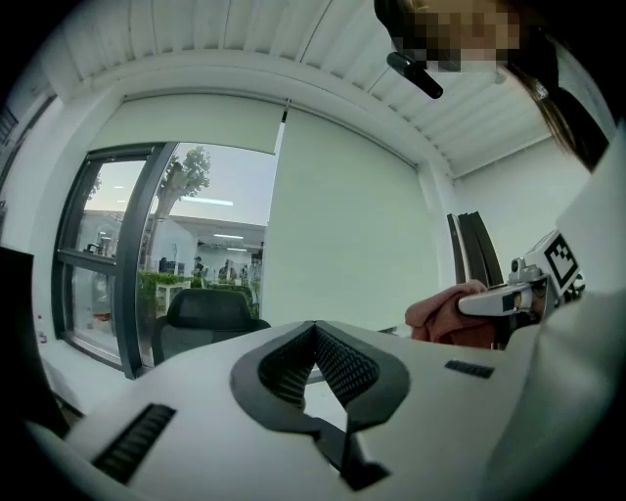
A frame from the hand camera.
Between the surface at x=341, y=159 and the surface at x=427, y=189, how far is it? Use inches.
53in
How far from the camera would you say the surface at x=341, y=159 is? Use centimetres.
112cm
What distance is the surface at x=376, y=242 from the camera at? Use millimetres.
1096mm
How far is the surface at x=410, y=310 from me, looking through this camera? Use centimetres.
20cm
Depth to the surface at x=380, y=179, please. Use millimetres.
1264mm
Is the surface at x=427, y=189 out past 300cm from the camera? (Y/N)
N
